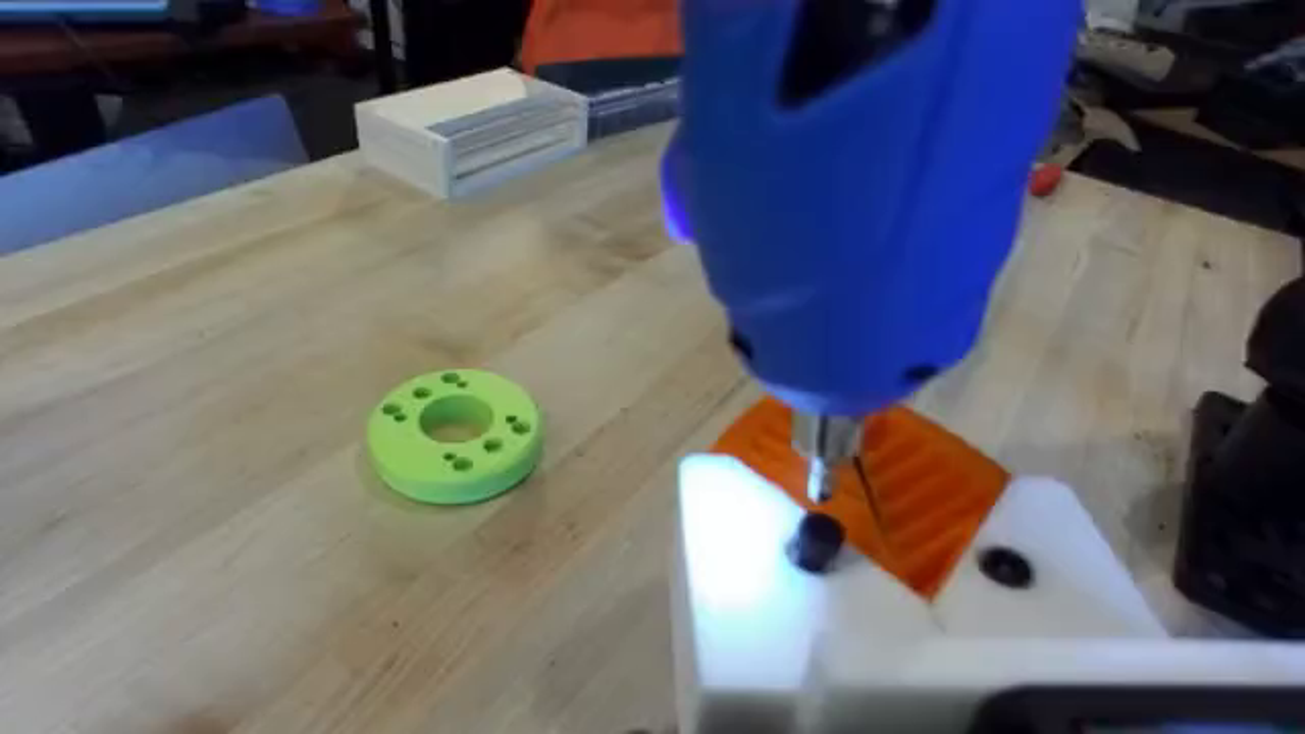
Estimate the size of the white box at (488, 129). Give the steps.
True size: about 21.2 cm
Edge pixels: (365, 160), (586, 105)
Size in the image = sqrt((586 - 365)^2 + (160 - 105)^2) = 228 px
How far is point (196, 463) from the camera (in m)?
0.371
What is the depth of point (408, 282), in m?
0.523
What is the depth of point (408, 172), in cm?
63.6
